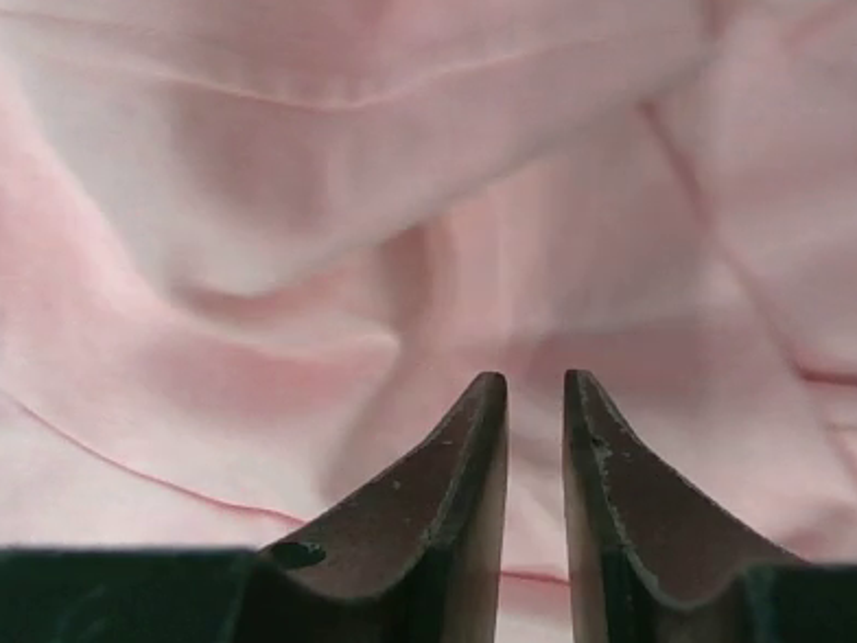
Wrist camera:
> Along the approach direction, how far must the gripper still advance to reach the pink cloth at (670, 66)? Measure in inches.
1.2 inches
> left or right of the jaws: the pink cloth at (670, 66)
Right
